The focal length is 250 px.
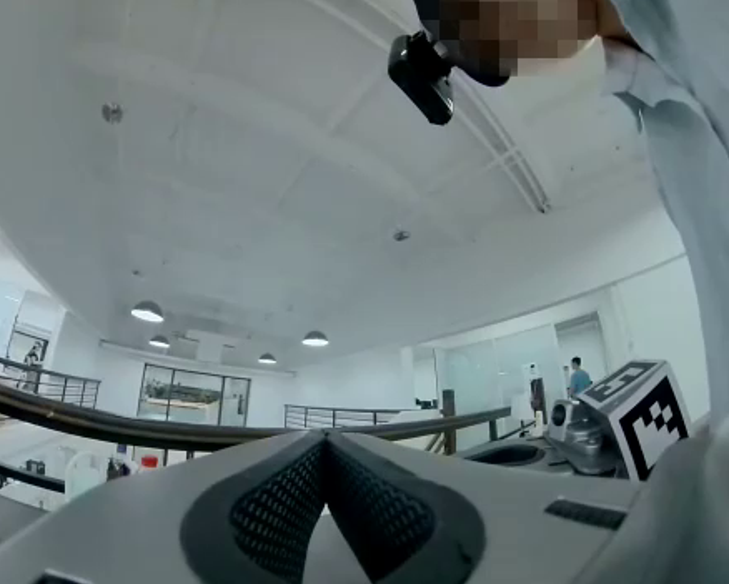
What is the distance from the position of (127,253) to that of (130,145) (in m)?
2.530

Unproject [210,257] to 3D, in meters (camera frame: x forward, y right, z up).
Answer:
(3.992, -2.753, 0.660)

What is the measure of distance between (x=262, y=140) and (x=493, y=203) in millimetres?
3081

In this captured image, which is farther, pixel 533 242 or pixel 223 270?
pixel 223 270

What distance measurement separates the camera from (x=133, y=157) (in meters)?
2.076

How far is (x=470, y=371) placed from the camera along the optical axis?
549.9cm

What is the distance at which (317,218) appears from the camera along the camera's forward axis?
11.484 feet

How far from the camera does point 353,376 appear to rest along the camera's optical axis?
5.743 meters

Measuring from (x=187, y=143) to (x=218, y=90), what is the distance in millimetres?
780

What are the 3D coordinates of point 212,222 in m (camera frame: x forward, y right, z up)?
(3.288, -2.258, 1.083)

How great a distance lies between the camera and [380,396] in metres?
5.139

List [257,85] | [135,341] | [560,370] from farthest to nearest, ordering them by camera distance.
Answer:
[135,341] → [560,370] → [257,85]

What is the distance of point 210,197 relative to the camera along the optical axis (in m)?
2.885

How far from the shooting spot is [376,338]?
5010 mm

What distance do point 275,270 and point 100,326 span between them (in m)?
4.775

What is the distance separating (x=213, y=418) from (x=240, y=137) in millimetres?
6430

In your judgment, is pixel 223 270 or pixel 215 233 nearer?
pixel 215 233

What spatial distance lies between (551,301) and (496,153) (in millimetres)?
2002

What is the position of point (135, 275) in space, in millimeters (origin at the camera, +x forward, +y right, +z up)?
(3819, -4542, 389)

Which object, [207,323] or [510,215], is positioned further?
[207,323]

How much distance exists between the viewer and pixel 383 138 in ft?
8.177

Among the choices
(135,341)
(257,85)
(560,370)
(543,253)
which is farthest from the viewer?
(135,341)

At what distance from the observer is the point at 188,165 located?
241.6 cm
